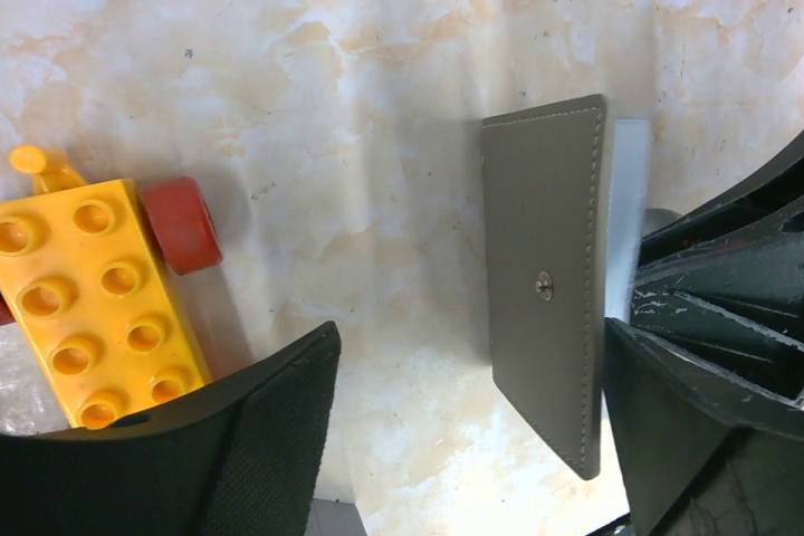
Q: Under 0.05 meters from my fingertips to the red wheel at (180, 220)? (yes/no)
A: no
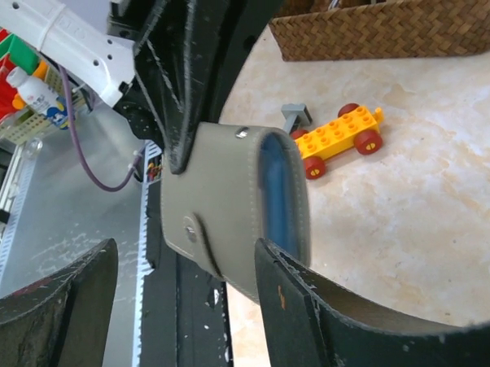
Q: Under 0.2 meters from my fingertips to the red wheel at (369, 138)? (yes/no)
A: no
